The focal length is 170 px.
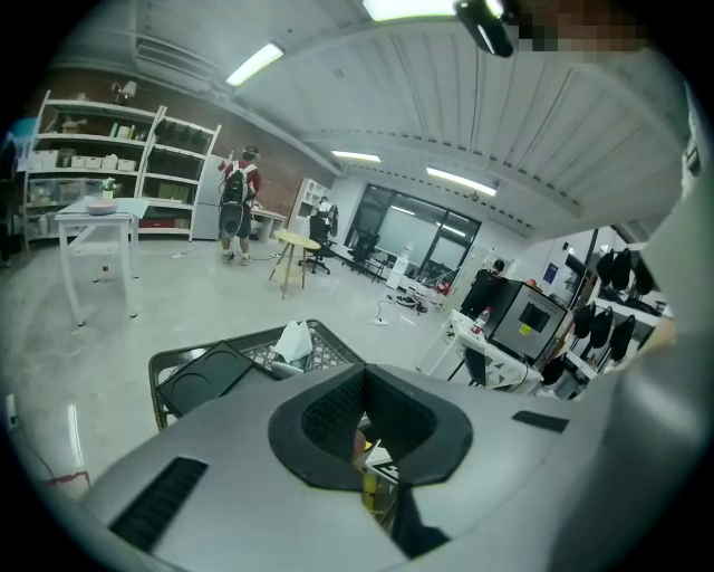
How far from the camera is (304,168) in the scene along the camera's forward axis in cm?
384.0

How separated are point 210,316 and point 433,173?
145.21 inches

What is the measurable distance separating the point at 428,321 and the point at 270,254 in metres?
3.420

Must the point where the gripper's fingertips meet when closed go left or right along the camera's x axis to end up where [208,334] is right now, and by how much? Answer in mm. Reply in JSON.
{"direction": "left", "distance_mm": 1205}

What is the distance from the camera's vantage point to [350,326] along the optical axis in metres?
1.990

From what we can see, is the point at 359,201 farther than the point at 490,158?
Yes

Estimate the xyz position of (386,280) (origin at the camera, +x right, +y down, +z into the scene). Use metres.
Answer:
(0.710, -0.099, 4.465)

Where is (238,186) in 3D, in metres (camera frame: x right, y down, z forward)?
(-1.613, -1.308, 1.758)

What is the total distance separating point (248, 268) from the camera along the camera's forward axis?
7.358 ft

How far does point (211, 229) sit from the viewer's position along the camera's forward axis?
245.4 cm

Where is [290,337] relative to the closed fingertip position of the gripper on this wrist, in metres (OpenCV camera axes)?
(-0.205, 0.098, 0.337)

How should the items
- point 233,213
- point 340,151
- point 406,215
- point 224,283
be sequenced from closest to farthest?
point 224,283 < point 233,213 < point 340,151 < point 406,215

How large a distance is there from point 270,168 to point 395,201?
130.03 inches

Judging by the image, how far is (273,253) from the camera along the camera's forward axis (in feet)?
10.659

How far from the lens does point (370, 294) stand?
325.3 centimetres

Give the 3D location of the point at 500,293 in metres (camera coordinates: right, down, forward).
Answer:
(1.165, 0.072, 1.164)

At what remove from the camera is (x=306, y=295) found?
7.373 feet

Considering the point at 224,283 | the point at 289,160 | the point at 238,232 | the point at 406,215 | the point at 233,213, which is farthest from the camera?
the point at 406,215

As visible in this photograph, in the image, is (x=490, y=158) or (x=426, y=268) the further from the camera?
(x=426, y=268)

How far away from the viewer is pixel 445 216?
3.930 metres

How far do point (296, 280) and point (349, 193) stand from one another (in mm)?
3580

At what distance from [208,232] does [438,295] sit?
519.7 centimetres

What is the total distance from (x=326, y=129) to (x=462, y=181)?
2925 millimetres

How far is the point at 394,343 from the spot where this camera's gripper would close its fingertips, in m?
2.052

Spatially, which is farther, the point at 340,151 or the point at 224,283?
the point at 340,151

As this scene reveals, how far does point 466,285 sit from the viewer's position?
3605 mm

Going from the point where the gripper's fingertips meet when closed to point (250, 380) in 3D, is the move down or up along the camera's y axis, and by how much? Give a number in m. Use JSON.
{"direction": "down", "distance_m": 0.158}
